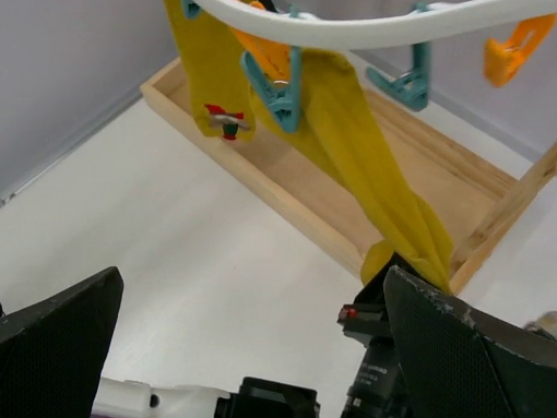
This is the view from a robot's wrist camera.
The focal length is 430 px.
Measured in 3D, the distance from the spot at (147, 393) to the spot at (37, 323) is sixteen centimetres.
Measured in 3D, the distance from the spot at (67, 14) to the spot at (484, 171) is sixty-five centimetres.
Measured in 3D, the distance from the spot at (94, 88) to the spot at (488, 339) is eighty centimetres.
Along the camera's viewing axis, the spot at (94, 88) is seventy-five centimetres out.
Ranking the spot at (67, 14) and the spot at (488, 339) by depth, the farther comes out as the spot at (67, 14).
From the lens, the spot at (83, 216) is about sixty-five centimetres away.
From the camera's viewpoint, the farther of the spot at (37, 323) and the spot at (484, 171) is the spot at (484, 171).
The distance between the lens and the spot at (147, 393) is twenty-three centimetres.
